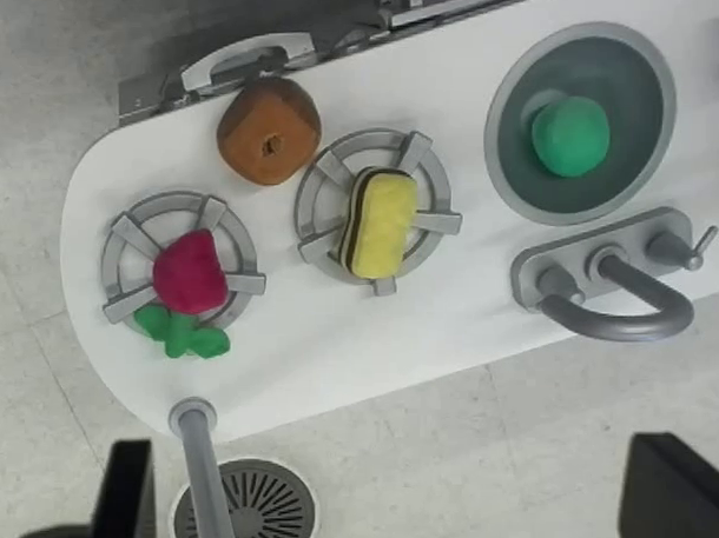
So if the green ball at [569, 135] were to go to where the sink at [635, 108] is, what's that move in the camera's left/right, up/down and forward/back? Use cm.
5.8 cm right; 2.5 cm up; 0.7 cm forward
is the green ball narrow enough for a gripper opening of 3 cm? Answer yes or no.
No
